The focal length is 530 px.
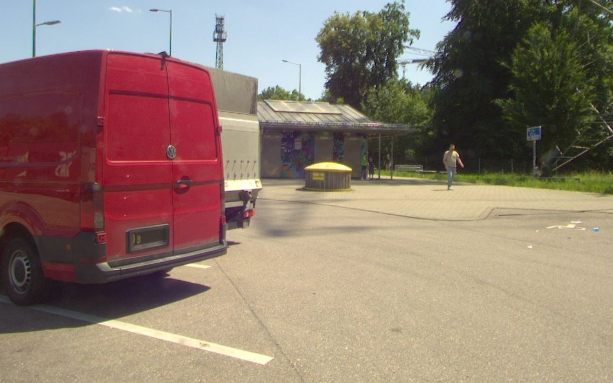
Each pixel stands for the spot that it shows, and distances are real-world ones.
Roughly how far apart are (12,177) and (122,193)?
1.37m

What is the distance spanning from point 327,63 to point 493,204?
5343cm

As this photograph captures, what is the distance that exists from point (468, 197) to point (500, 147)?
3310cm

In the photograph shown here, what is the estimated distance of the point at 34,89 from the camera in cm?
524

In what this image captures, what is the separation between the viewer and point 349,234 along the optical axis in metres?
10.7

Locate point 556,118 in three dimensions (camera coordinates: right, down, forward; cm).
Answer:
(1462, -420, 3243)

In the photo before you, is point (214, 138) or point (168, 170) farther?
point (214, 138)

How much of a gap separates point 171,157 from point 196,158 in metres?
0.40

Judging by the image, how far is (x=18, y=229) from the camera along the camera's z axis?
5638mm

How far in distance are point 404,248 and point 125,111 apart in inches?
220

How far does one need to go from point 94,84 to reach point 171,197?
1.35 metres

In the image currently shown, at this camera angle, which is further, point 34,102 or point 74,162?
point 34,102

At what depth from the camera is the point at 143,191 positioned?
5.11 m

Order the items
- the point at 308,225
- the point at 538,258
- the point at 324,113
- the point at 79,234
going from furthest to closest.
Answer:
the point at 324,113 → the point at 308,225 → the point at 538,258 → the point at 79,234

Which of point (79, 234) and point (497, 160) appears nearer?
point (79, 234)

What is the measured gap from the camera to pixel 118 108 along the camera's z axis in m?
4.88

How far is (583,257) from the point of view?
8470 millimetres

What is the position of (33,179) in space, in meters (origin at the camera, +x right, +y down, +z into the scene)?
(-2.74, -0.11, 5.11)

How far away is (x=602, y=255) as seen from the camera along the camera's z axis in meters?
8.69

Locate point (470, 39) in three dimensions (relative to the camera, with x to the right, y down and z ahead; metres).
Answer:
(16.26, -14.72, 53.78)

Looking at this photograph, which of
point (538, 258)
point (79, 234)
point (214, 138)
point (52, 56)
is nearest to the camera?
point (79, 234)

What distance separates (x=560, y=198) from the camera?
63.8ft

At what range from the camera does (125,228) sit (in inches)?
195
